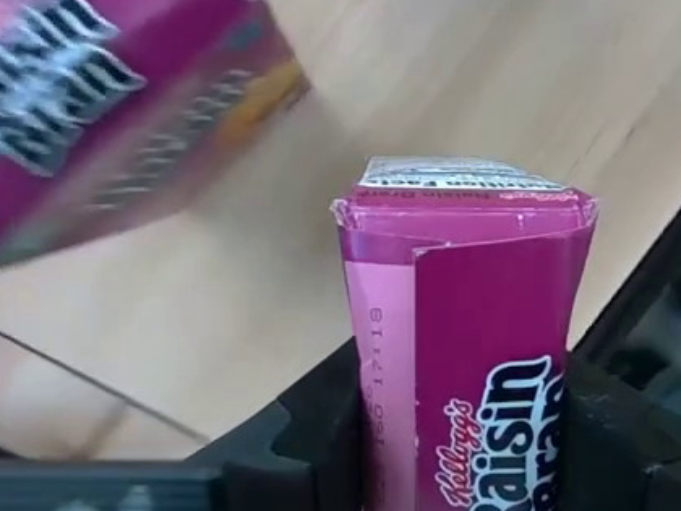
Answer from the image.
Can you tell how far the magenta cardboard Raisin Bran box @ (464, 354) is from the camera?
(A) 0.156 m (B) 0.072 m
(B) 0.072 m
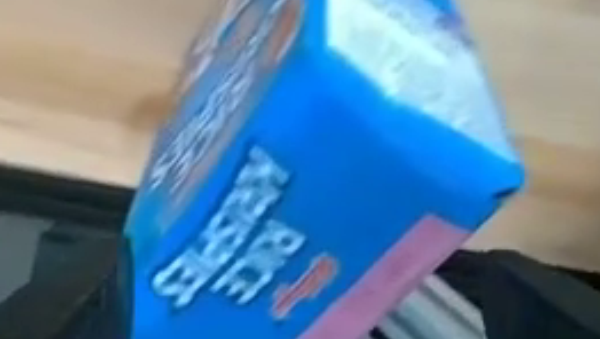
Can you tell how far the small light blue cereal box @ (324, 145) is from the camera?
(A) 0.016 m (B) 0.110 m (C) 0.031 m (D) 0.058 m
(B) 0.110 m
